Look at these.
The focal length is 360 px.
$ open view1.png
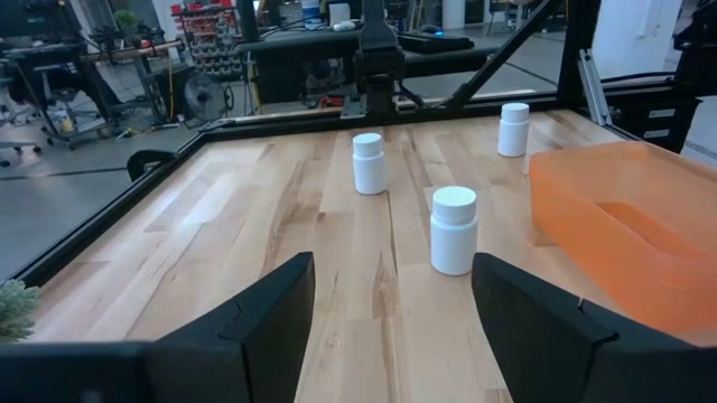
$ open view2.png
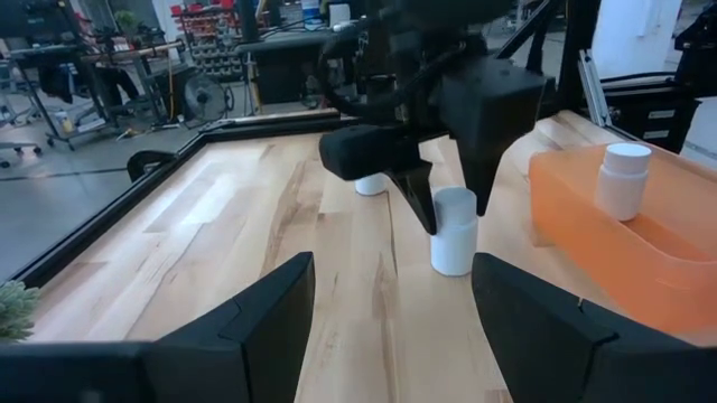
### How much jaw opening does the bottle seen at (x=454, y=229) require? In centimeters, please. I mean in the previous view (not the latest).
approximately 3.8 cm

